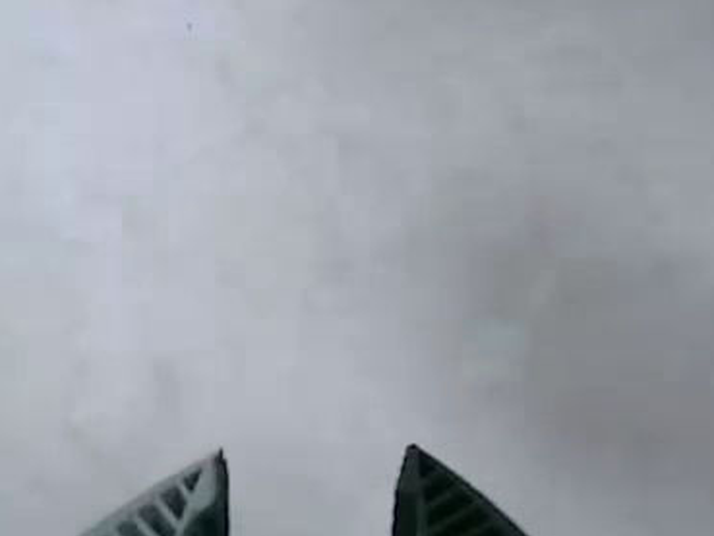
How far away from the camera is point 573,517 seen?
15.1cm

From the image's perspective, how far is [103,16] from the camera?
0.605ft

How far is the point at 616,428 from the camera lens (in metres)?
0.152

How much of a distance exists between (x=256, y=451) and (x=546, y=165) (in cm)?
7.5

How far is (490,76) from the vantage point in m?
0.167

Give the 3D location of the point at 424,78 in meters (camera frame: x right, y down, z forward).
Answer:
(0.013, -0.036, 0.169)

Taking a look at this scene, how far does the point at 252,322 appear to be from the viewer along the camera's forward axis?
0.167 m

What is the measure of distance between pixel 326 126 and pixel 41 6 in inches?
2.77

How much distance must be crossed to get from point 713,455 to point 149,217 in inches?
4.38

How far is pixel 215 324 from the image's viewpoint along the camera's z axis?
16.8 centimetres

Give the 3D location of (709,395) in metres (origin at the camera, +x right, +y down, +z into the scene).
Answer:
(0.058, 0.021, 0.151)

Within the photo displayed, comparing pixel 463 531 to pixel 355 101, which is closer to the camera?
pixel 463 531

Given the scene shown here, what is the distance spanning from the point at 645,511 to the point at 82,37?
0.470 ft

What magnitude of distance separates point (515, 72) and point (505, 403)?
0.199ft

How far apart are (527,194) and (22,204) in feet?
0.337

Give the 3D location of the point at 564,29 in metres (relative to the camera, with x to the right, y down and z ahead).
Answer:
(0.037, -0.043, 0.166)

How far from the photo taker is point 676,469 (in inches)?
5.88

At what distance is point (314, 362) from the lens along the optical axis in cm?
16.3

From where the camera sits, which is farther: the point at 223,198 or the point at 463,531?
the point at 223,198

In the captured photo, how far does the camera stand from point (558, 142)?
163mm

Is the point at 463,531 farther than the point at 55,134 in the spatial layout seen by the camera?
No
